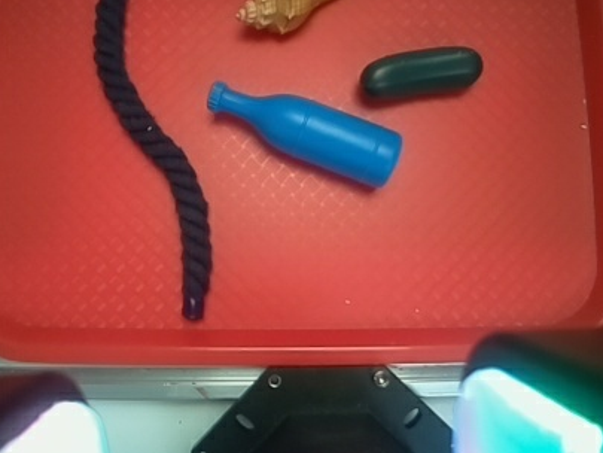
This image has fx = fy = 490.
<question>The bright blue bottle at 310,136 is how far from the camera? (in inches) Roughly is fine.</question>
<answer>roughly 11 in</answer>
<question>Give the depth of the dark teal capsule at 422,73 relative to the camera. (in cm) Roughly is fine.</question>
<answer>roughly 28 cm</answer>
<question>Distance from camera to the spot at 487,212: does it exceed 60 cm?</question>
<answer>no</answer>
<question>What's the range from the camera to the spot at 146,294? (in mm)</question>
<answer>roughly 283 mm</answer>
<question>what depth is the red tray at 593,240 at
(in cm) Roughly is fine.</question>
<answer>roughly 30 cm</answer>
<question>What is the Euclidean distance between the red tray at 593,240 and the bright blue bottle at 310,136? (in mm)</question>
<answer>roughly 187 mm</answer>
